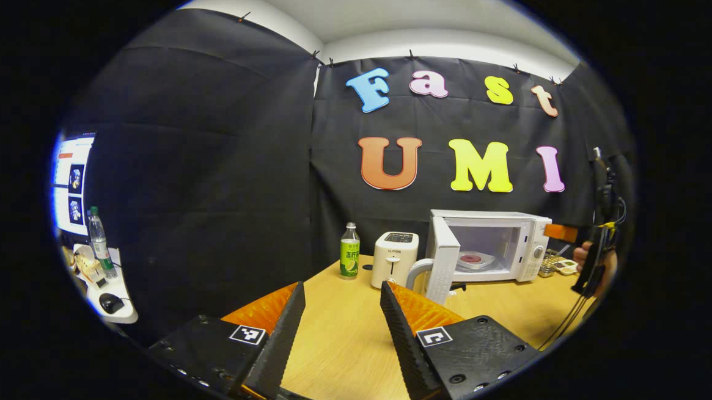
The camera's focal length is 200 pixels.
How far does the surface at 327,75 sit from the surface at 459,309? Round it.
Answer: Around 144 cm
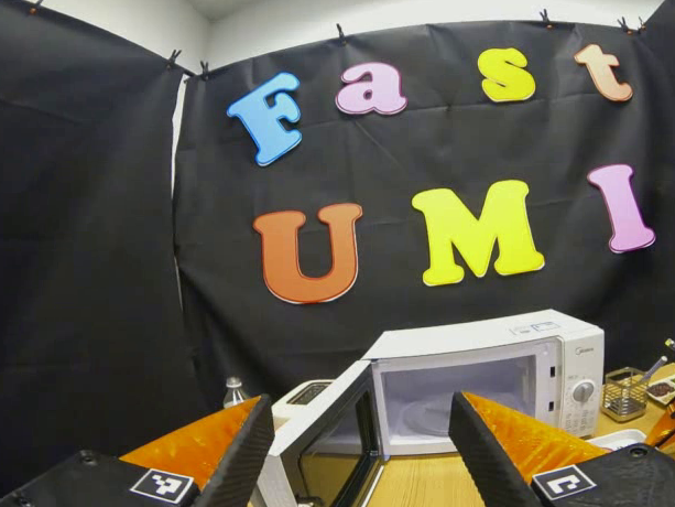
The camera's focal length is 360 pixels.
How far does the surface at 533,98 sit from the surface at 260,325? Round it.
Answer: Around 112 cm
